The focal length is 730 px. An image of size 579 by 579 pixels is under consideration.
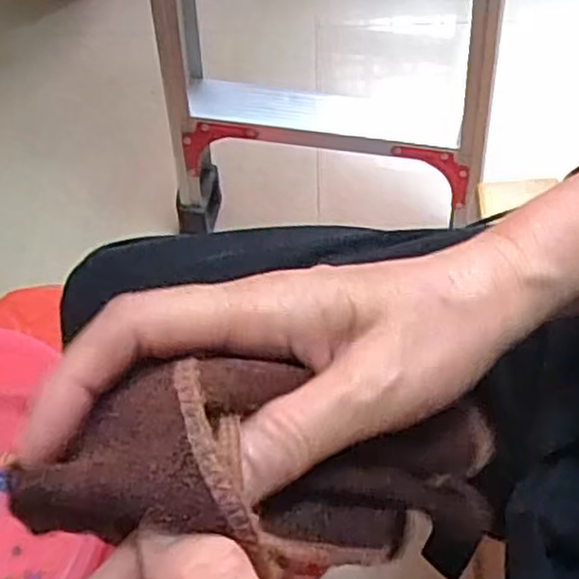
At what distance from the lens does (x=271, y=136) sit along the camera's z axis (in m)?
0.885

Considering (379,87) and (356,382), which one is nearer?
(356,382)

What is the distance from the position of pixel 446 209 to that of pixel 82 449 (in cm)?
104.0

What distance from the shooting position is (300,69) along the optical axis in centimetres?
123.8

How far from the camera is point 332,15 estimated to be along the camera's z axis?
1.130m

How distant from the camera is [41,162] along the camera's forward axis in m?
1.164

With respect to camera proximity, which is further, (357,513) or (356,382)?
(357,513)

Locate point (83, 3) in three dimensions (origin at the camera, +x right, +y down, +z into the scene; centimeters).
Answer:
(-33.5, -47.0, 118.9)

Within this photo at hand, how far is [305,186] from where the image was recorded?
1.177 meters

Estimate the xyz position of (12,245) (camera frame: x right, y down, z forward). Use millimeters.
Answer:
(-406, -70, 1136)

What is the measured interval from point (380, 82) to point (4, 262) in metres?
0.678

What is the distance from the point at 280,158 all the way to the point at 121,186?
25.3 centimetres

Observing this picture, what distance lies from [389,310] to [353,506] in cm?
6.3

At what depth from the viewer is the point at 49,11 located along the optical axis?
46.75 inches

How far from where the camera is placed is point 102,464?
197mm

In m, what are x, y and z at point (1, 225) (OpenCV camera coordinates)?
(-0.422, -0.101, 1.132)

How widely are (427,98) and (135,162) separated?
0.537m

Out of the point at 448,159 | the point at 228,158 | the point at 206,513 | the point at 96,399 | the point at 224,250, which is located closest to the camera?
the point at 206,513

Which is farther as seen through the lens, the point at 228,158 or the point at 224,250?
the point at 228,158

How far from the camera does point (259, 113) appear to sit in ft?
2.906

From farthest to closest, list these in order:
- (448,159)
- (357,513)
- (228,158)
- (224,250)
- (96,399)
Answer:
1. (228,158)
2. (448,159)
3. (224,250)
4. (357,513)
5. (96,399)

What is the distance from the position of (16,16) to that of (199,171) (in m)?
0.473

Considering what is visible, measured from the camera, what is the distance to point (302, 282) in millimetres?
227
